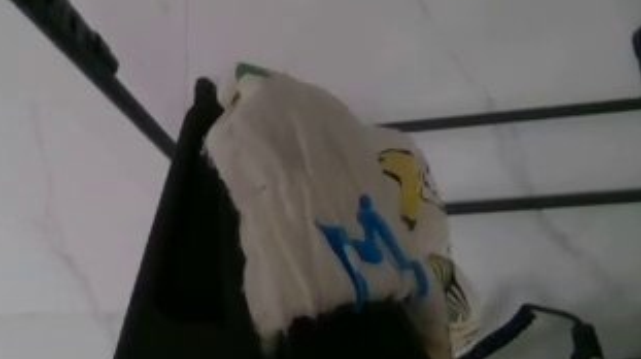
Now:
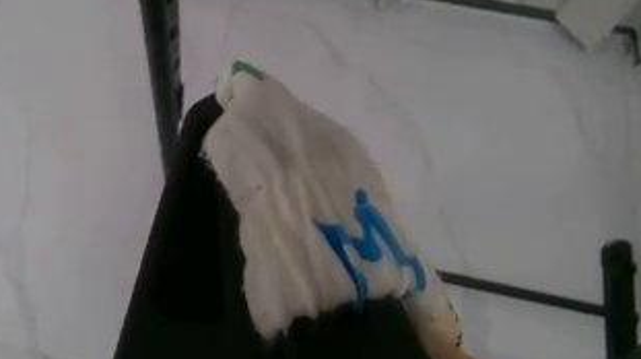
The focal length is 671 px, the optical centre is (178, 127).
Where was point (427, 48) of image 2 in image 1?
out of view
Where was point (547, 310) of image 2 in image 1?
[584, 119]
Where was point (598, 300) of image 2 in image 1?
[639, 92]
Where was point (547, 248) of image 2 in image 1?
[570, 55]
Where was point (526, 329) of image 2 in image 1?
[566, 145]
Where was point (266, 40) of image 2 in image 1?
out of view
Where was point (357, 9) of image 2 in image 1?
out of view
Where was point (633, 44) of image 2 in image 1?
out of view
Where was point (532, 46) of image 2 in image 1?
out of view
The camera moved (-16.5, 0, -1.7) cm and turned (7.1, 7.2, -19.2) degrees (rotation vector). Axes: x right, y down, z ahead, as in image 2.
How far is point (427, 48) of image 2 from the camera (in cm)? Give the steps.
Match in image 1: out of view, so can't triangulate
Depth ≈ 138.7 cm
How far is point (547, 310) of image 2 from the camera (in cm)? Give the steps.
Match in image 1: (584, 119)
Lens distortion: small
Without the rotation = (584, 119) rotated by (-7.1, -7.2, 19.2) degrees = (452, 314)
Shift in x = 452 - 547 = -95 px
Pixels from centre = 452 - 178 = 274 px
Depth = (focal length × move right - pixels from centre × move ahead) / shift = (671 × (-16.5) - 274 × (-1.7)) / (-95) = (-11071.5 - (-465.8)) / (-95) = -10605.7 / (-95) = 111.6 cm
